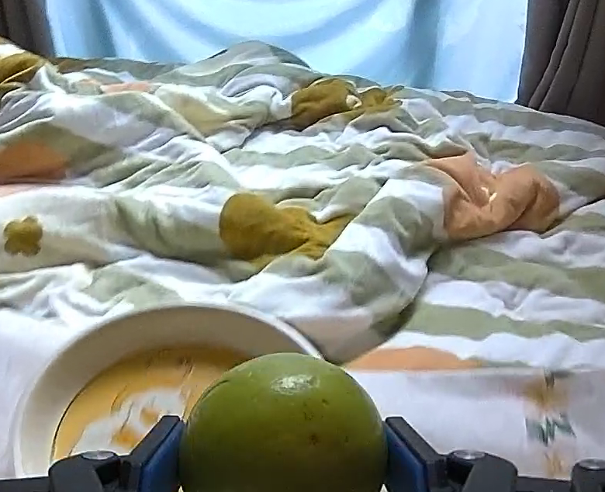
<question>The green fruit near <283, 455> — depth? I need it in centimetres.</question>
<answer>11 cm</answer>
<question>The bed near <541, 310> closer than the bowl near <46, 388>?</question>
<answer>no</answer>
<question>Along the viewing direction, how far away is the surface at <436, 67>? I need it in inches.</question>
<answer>57 in</answer>
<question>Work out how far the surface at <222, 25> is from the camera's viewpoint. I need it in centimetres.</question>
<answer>149 cm</answer>
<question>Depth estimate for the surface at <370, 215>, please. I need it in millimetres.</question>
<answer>766 mm</answer>
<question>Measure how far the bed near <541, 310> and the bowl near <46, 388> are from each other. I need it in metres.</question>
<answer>0.60 m</answer>
